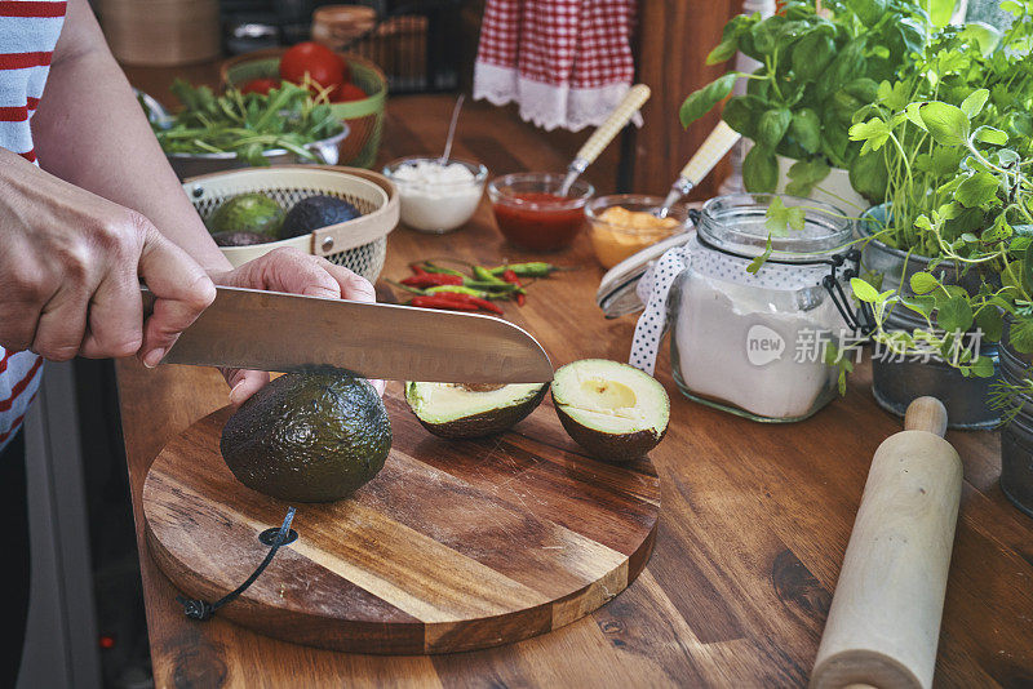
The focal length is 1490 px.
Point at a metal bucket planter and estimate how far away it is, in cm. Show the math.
Location: (921, 372)
Opposite edges: (869, 209), (960, 426)
Size in pixels = √((960 − 869)² + (426 − 209)²) = 235 px
Real size ≈ 15.0 cm
Distance = focal length × real size ÷ size in pixels = 1490 × 15.0 ÷ 235 = 95.1 cm
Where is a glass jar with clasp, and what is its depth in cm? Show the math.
Location: (757, 307)
Opposite edges: (736, 413), (780, 196)
Size in pixels = √((780 − 736)² + (413 − 196)²) = 221 px
Real size ≈ 14.1 cm
Distance = focal length × real size ÷ size in pixels = 1490 × 14.1 ÷ 221 = 95.1 cm
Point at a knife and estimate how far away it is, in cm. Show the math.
Location: (358, 341)
Opposite edges: (145, 306), (548, 356)
Size in pixels = √((548 − 145)² + (356 − 306)²) = 406 px
Real size ≈ 23.1 cm
Distance = focal length × real size ÷ size in pixels = 1490 × 23.1 ÷ 406 = 84.8 cm
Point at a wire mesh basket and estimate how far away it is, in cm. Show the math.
Location: (300, 186)
Opposite edges: (184, 183), (393, 227)
Size in pixels = √((393 − 184)² + (227 − 183)²) = 214 px
Real size ≈ 16.6 cm
Distance = focal length × real size ÷ size in pixels = 1490 × 16.6 ÷ 214 = 115.6 cm
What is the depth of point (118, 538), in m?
1.260
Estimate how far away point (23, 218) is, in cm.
75.9
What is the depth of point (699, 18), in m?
1.373
